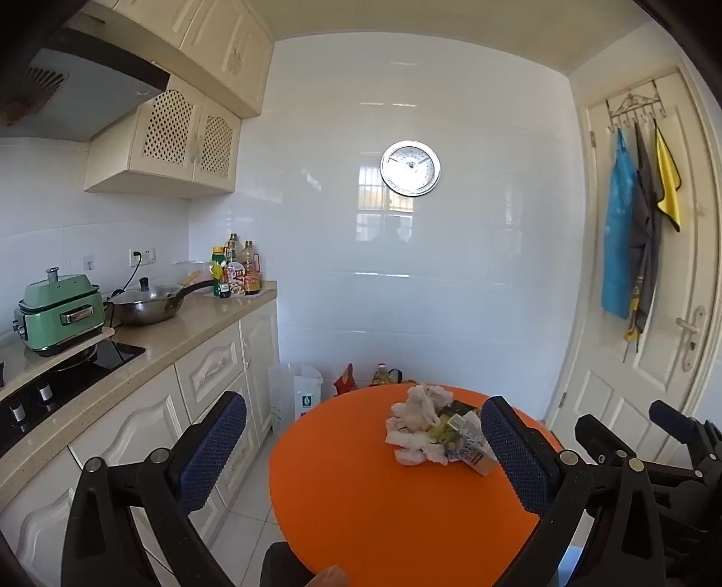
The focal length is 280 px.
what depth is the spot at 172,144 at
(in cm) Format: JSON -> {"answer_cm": 72}
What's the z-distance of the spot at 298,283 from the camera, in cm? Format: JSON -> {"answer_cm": 133}
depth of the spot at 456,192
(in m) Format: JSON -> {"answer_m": 1.17}
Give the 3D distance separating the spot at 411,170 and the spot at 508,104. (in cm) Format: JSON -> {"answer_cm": 68}
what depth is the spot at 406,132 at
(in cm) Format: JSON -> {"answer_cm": 111}
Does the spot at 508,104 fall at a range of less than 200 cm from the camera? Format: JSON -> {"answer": true}
